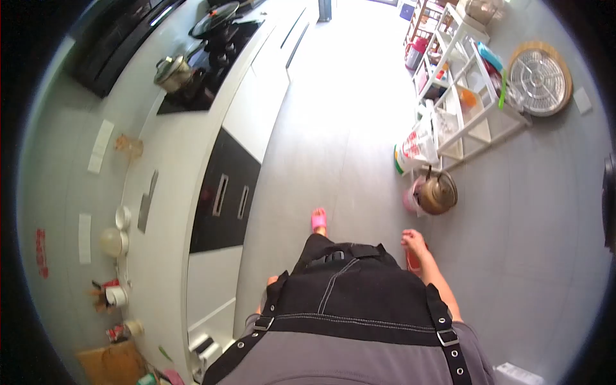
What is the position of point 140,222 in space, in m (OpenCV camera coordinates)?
(-0.862, 0.098, 0.659)

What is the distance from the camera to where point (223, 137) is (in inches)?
34.93

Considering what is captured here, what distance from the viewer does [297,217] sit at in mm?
1387

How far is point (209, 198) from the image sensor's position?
43.66 inches

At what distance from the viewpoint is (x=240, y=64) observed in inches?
28.84

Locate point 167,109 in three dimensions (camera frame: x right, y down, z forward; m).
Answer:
(-0.760, -0.471, 0.698)

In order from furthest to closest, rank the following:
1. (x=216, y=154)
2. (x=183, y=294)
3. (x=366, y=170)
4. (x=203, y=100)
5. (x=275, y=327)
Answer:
(x=366, y=170)
(x=216, y=154)
(x=203, y=100)
(x=183, y=294)
(x=275, y=327)

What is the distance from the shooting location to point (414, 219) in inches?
55.67

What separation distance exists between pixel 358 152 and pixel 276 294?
1357 mm

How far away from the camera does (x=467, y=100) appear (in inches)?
29.63

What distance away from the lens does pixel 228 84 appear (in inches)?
28.14

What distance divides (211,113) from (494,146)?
1.434 meters

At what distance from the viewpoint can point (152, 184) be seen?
66.2 cm

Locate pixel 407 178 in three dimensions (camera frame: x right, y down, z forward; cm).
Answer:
(70.7, -18.7, 142.9)

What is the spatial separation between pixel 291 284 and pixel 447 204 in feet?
3.440

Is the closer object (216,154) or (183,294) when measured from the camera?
(183,294)

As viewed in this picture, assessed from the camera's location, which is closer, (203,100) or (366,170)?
(203,100)

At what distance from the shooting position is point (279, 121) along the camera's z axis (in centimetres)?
148.9

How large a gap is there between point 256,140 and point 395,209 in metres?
1.154

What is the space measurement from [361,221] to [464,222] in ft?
2.488

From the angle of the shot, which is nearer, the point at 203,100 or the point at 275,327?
the point at 275,327

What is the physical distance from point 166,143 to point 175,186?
237 mm

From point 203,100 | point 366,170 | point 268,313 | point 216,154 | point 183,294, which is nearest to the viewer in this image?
point 268,313
